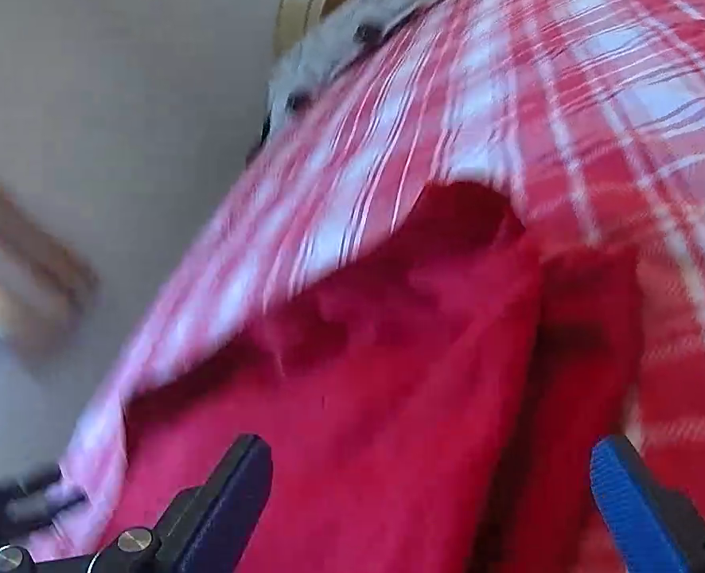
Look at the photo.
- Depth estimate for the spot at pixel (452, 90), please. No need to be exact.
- 49 cm
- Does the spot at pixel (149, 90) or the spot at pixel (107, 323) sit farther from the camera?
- the spot at pixel (149, 90)
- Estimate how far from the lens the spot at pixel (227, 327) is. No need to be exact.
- 47 cm
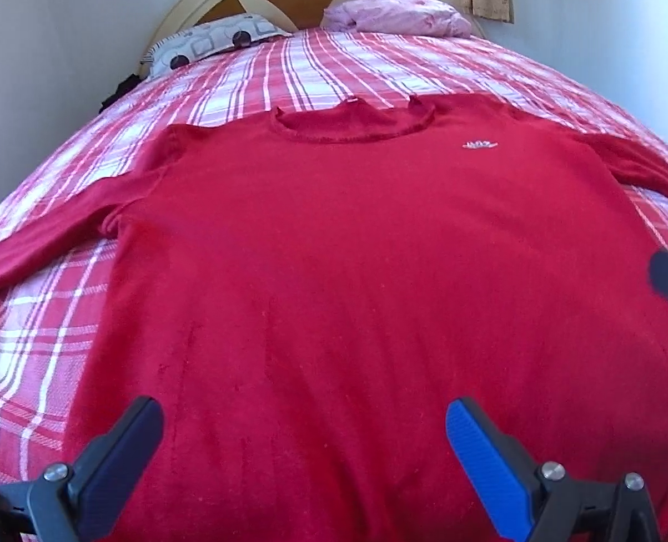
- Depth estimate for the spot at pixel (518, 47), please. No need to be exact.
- 129 cm
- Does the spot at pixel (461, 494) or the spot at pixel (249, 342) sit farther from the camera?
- the spot at pixel (249, 342)
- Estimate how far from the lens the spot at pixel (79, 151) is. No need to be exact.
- 42 cm
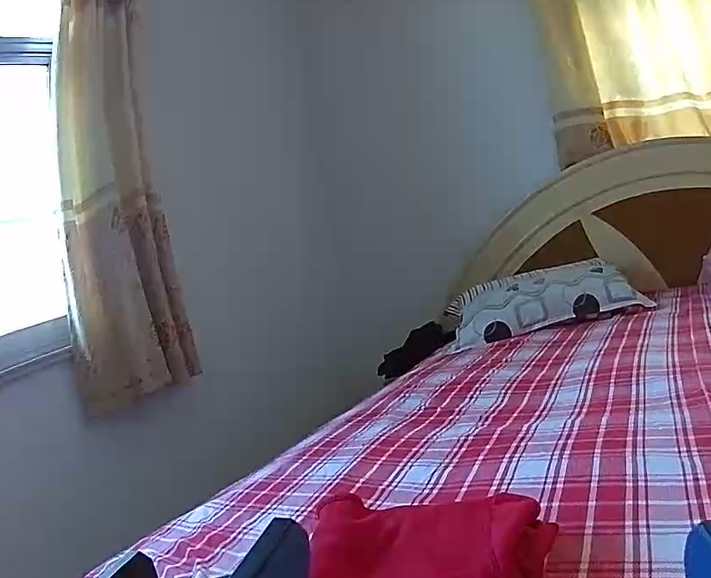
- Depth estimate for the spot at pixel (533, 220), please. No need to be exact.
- 166 cm
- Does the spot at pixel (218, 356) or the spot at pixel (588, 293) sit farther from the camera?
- the spot at pixel (218, 356)
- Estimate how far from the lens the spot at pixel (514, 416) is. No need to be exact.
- 73 cm
